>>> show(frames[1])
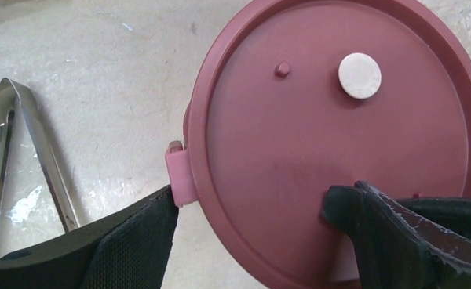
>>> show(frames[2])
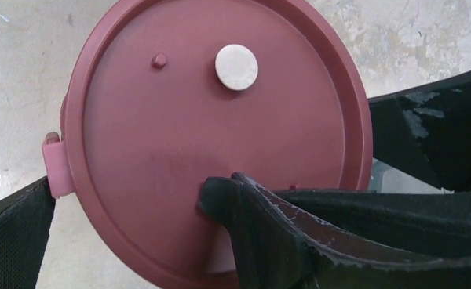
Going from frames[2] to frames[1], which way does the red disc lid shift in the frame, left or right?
right
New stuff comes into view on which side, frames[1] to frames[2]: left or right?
right
